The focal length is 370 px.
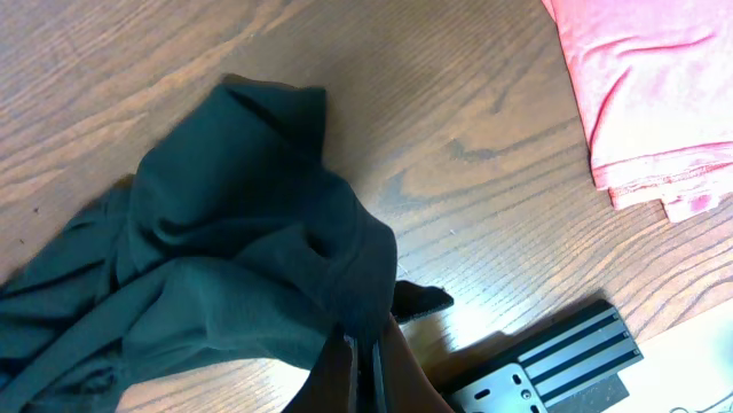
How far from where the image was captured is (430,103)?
35.1 cm

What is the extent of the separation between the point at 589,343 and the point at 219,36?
0.458 m

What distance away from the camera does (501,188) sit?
356 mm

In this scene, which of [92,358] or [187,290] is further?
[92,358]

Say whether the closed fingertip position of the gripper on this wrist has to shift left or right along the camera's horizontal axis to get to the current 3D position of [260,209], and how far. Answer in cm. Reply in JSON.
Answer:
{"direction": "left", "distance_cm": 9.6}

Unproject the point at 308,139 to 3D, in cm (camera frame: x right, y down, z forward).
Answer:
(-5.2, -6.2, 35.6)

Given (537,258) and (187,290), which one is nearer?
(187,290)

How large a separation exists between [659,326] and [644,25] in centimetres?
28.2

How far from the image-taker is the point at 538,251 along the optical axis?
360 millimetres

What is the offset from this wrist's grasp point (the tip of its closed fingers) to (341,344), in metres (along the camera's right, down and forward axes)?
(-0.004, -0.006, -0.018)

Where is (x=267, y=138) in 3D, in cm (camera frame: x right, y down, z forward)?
(-9.0, -6.2, 34.9)

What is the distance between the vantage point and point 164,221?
1.167ft

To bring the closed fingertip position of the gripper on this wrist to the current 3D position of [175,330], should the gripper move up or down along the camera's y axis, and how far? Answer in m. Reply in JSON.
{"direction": "down", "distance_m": 0.084}

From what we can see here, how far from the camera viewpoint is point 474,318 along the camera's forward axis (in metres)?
0.371

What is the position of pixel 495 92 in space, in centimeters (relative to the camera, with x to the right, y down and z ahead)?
(12.4, -10.5, 34.6)

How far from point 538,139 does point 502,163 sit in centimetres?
4.0

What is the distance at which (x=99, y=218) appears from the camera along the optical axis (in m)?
0.372

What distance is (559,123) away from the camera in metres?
0.346

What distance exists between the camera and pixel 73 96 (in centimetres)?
37.2

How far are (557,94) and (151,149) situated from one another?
0.393m

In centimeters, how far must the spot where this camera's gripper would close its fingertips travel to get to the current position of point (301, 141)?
28.3

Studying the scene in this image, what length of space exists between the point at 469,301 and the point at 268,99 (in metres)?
0.278

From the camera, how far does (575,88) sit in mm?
339

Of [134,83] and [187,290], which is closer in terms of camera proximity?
[187,290]

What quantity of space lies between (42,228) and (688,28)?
2.138 feet
